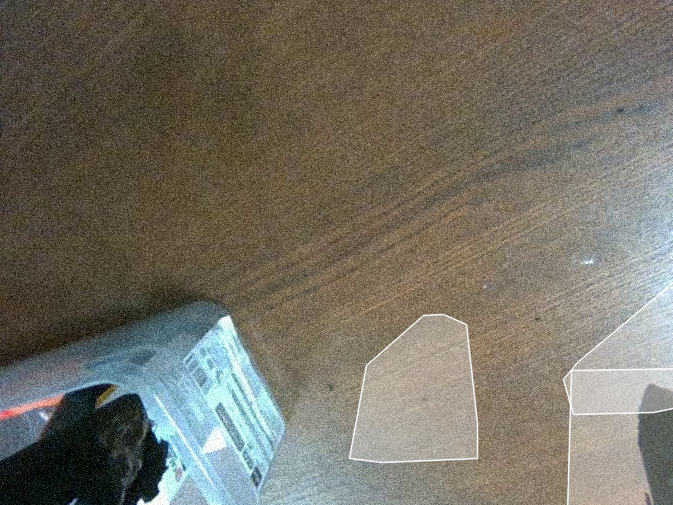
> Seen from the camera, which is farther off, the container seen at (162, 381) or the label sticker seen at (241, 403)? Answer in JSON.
{"estimate": "label sticker"}
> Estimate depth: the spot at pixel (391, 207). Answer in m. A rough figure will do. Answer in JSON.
{"estimate_m": 0.27}
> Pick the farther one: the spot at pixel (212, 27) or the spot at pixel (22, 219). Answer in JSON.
{"estimate": "spot at pixel (22, 219)"}
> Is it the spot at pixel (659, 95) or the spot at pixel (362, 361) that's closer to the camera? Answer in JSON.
{"estimate": "spot at pixel (659, 95)"}
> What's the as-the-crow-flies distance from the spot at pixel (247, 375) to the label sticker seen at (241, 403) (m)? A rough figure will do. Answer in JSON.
{"estimate_m": 0.02}
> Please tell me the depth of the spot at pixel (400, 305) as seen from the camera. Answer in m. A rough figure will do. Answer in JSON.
{"estimate_m": 0.29}
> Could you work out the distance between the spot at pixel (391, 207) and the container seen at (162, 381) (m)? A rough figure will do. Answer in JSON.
{"estimate_m": 0.15}
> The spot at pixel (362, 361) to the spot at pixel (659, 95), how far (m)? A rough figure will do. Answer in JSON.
{"estimate_m": 0.22}
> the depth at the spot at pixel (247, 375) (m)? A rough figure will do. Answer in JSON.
{"estimate_m": 0.29}
